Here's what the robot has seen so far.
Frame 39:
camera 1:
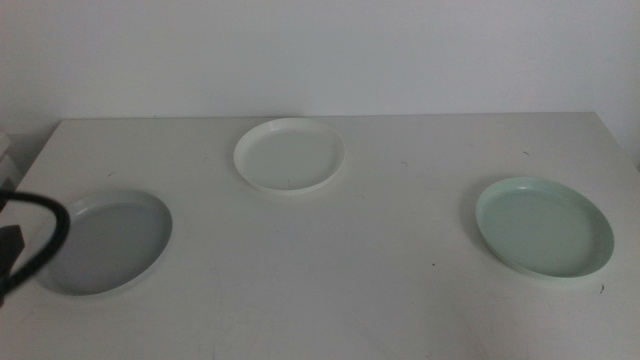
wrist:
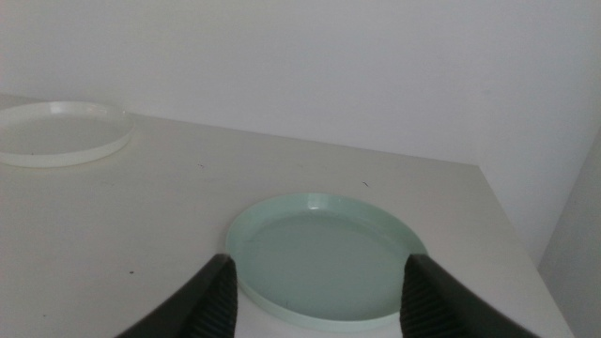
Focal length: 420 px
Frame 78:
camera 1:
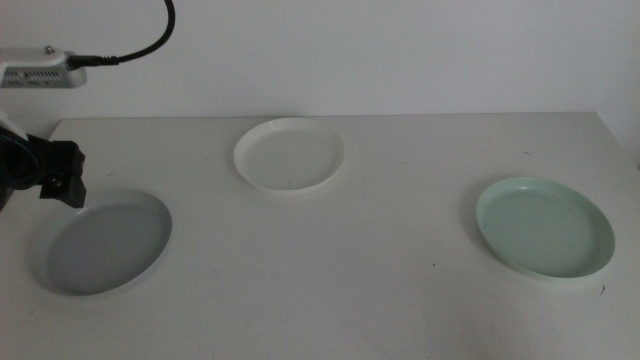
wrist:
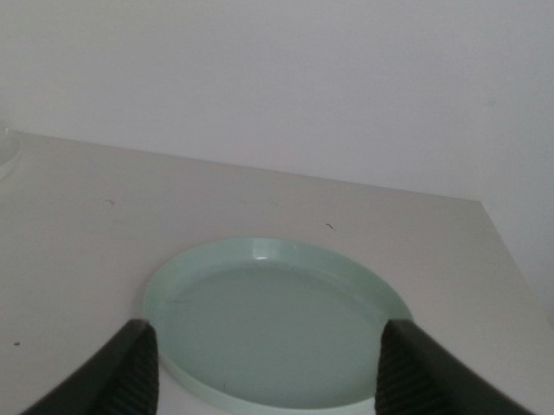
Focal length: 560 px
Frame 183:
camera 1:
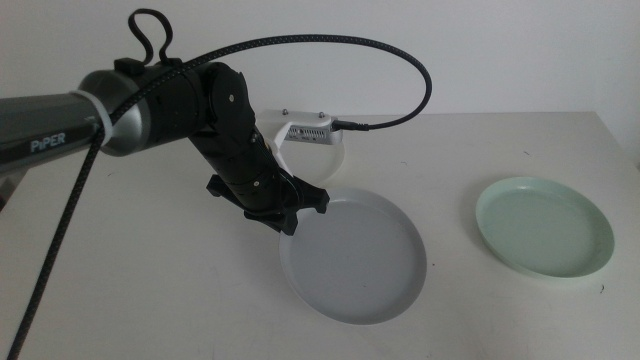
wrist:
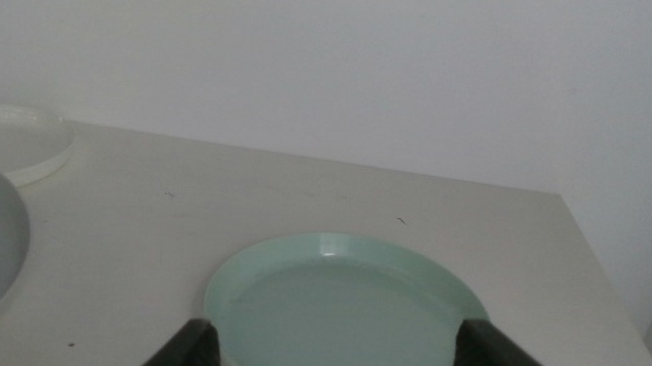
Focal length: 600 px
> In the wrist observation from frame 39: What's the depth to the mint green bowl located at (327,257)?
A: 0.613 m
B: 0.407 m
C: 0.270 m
B
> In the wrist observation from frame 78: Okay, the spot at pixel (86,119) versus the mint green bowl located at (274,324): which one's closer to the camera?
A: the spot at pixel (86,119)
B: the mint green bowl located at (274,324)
B
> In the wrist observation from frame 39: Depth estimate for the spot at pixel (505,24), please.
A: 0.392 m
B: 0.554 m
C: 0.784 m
B
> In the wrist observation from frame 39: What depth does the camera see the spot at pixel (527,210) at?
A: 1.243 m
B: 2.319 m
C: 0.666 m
C
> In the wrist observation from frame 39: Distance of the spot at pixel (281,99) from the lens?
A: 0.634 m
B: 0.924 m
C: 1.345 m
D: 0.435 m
A
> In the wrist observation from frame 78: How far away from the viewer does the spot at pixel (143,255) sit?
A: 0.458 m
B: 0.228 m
A
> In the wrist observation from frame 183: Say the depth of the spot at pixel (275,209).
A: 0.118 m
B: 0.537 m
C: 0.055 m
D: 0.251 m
B
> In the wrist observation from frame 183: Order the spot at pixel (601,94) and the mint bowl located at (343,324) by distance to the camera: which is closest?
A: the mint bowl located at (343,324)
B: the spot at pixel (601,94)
A
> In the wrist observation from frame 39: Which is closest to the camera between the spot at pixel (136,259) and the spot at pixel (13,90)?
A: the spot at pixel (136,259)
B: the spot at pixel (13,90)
A
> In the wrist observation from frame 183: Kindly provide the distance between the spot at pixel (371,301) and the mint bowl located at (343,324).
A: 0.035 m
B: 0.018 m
A
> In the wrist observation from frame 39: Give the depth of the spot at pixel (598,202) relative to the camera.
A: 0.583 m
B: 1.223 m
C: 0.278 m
A
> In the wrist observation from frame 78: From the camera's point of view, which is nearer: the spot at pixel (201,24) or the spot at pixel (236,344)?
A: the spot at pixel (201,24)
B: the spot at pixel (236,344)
B
